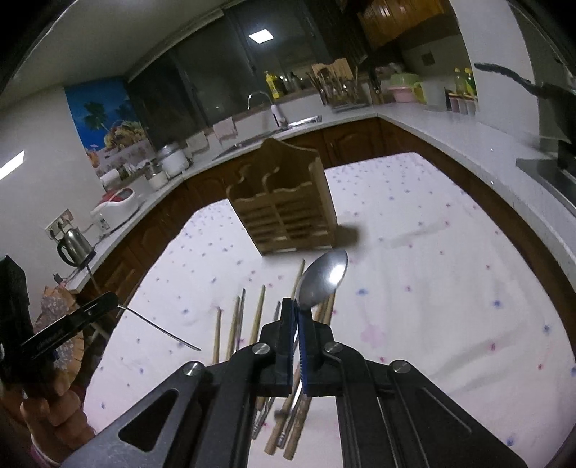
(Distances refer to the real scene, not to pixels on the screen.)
[INFO] spatial distance the spot at pixel (119, 208) to the spot at pixel (163, 125): 145.4 centimetres
[INFO] camera distance difference the spot at pixel (119, 208) vs the spot at pixel (464, 229): 73.6 centimetres
[INFO] camera range to the spot at pixel (163, 125): 186.4 centimetres
[INFO] the spot at pixel (316, 109) camera distance: 153.3 centimetres
[INFO] the spot at pixel (415, 179)/the spot at pixel (169, 268) farther from lens: the spot at pixel (169, 268)
[INFO] estimated 3D distance, the spot at pixel (169, 268) to the spot at pixel (415, 179): 62.8 centimetres
[INFO] the spot at pixel (464, 229) → the spot at pixel (316, 109) length: 166.4 centimetres
